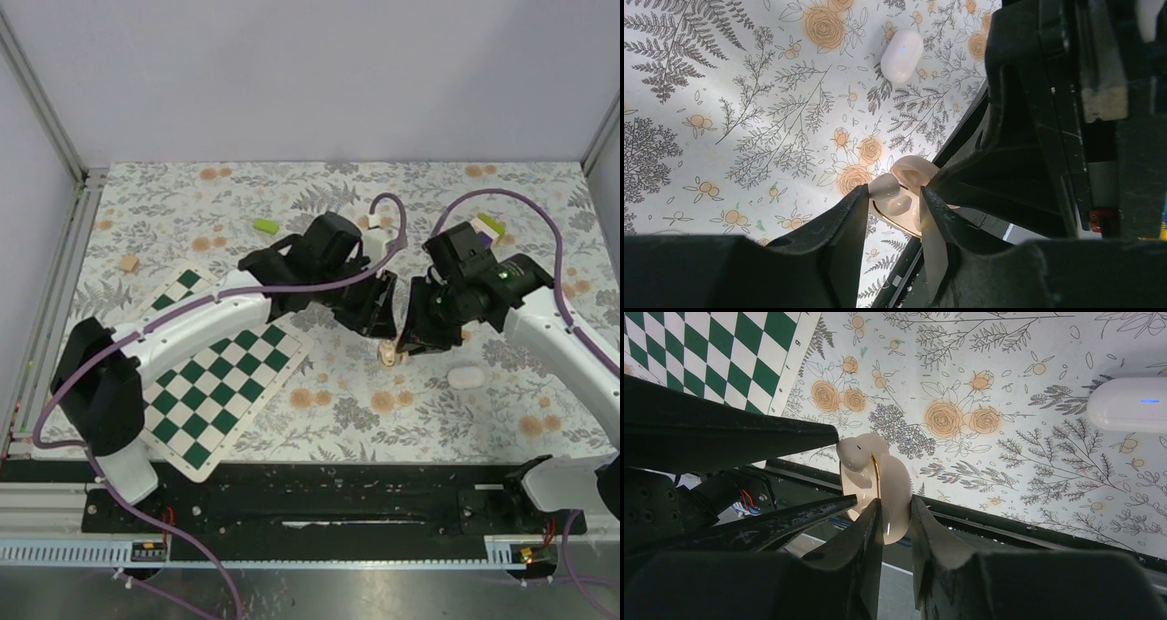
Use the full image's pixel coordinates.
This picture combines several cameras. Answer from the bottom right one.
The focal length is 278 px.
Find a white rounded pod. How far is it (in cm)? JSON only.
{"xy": [1130, 405], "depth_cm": 19.8}
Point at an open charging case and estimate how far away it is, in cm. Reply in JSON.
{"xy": [893, 491], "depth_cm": 13.2}
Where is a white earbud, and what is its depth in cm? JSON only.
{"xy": [856, 448], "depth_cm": 14.0}
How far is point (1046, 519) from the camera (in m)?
0.302
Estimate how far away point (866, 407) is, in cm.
32.0
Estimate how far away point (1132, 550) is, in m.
0.279
